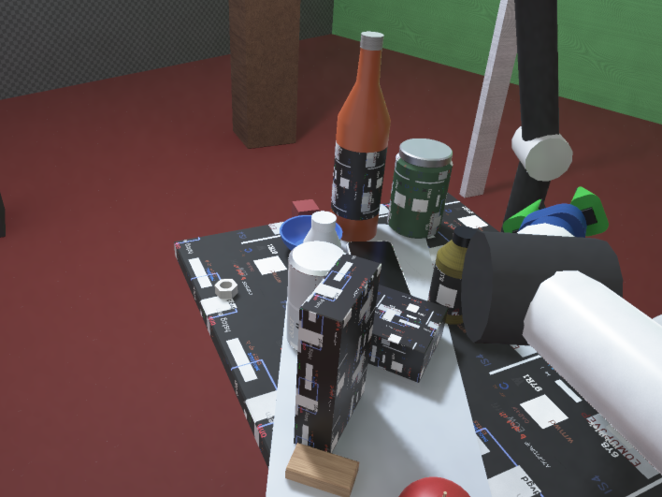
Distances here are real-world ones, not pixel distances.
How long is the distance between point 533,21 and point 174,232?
5.329 feet

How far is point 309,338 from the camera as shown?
1.579ft

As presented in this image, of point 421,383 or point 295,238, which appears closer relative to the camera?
point 421,383

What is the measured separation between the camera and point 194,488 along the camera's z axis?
1215 mm

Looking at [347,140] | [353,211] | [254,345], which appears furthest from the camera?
[353,211]

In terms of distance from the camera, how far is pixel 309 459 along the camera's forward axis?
531mm

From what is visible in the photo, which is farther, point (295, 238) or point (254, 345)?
point (295, 238)

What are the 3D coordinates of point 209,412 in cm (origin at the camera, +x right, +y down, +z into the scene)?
(-29.4, 39.8, 138.5)

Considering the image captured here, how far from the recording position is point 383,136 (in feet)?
2.62

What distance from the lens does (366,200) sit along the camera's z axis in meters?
0.84

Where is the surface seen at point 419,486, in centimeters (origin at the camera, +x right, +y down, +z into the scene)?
(7.2, 19.4, 46.4)

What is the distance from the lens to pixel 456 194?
2.45 m

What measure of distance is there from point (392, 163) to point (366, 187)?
6.174 ft

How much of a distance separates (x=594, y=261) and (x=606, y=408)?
12.4 centimetres

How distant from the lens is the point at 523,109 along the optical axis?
0.71 meters

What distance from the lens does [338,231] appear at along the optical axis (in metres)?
0.85

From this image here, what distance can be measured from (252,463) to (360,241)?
67.3 centimetres
